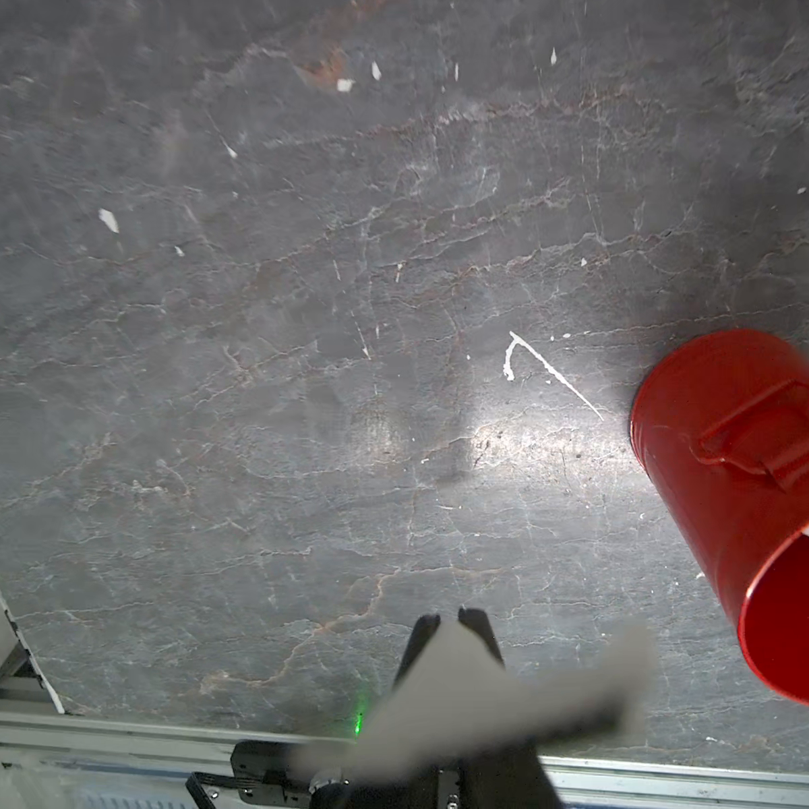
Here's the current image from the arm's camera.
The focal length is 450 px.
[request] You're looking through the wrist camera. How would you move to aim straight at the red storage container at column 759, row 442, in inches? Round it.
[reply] Right: 4in / up: 0in
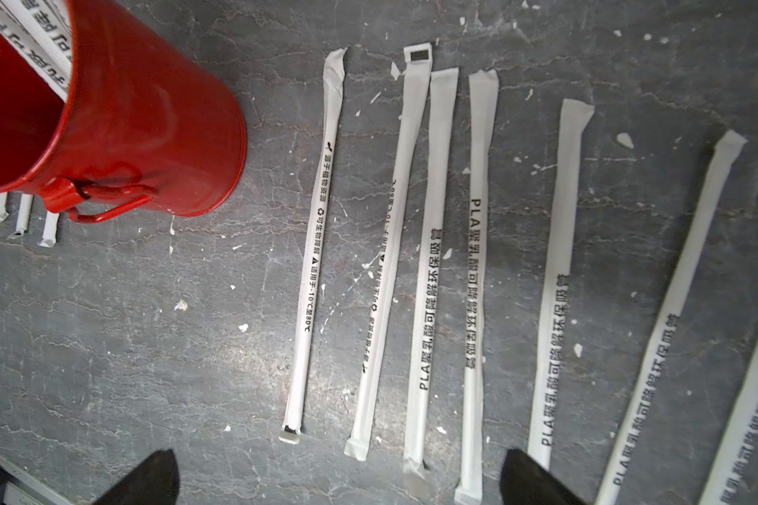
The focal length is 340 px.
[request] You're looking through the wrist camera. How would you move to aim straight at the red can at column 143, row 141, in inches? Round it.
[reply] Left: 4in / up: 3in
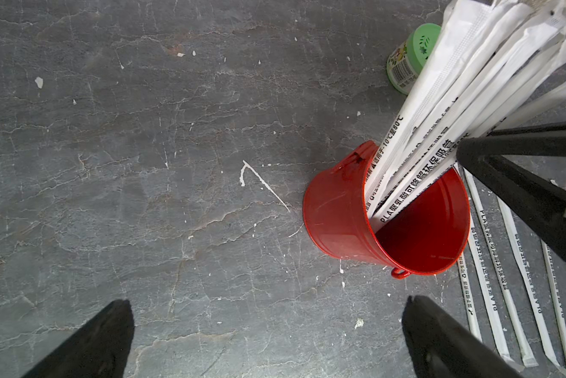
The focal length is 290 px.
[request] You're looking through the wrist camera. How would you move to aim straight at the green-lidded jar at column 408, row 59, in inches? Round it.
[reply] Right: 6in / up: 1in
